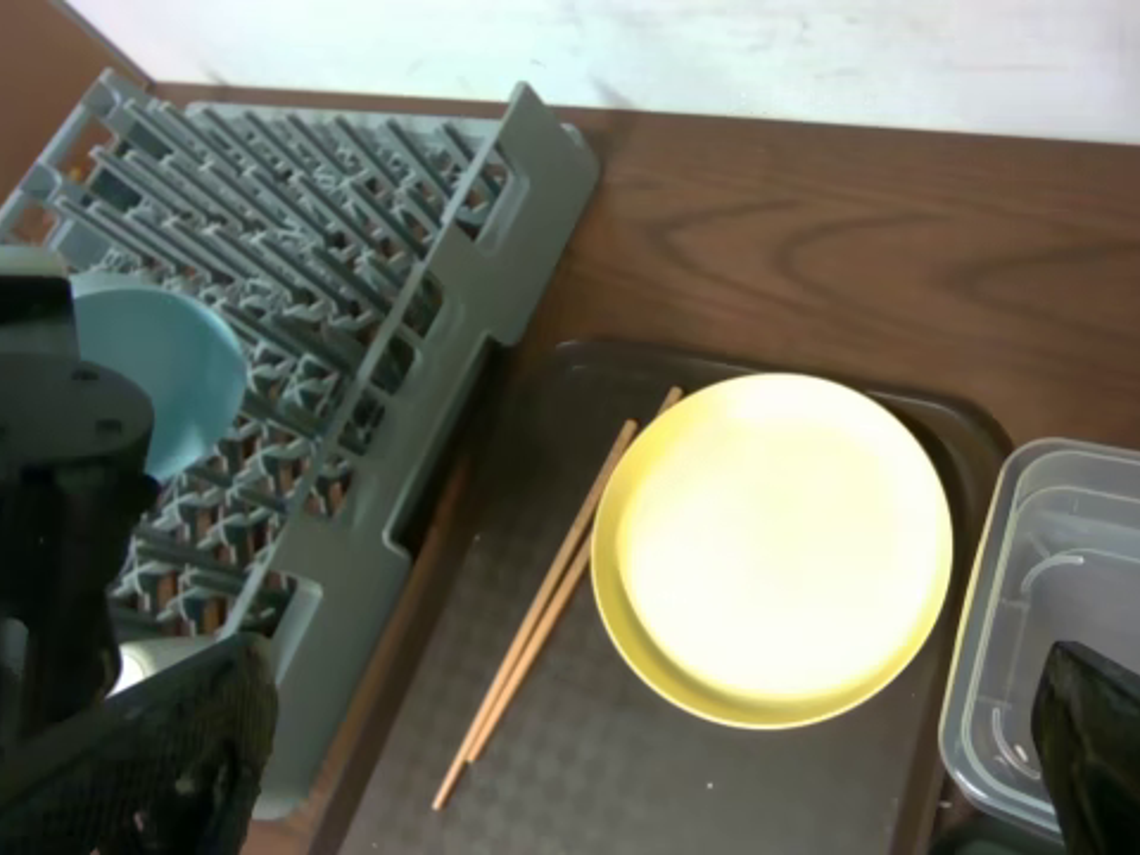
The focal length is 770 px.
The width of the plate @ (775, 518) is 18.5 cm.
